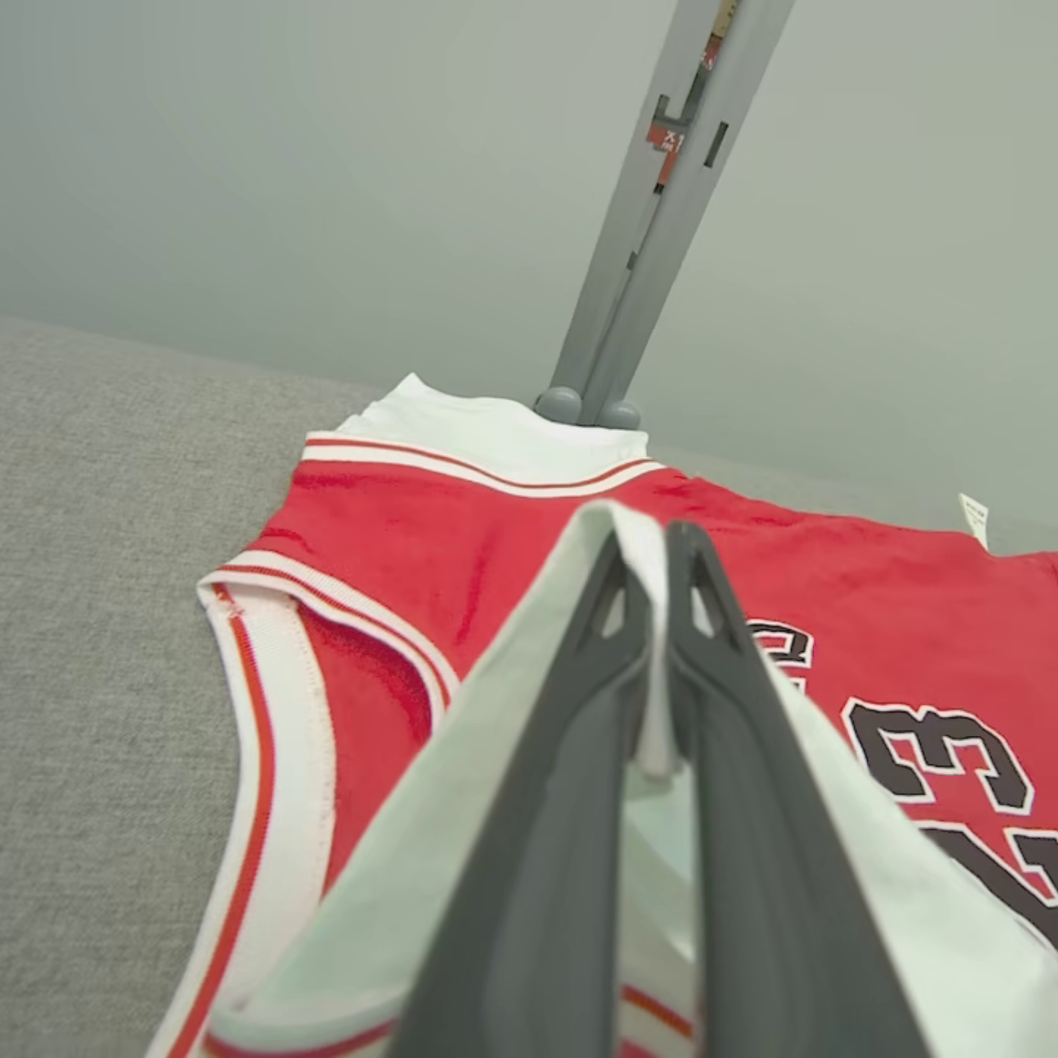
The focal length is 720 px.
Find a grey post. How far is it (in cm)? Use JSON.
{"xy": [651, 206], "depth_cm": 59.0}
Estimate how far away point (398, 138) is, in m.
0.52
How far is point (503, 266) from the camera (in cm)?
59.1
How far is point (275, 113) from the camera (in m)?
0.49
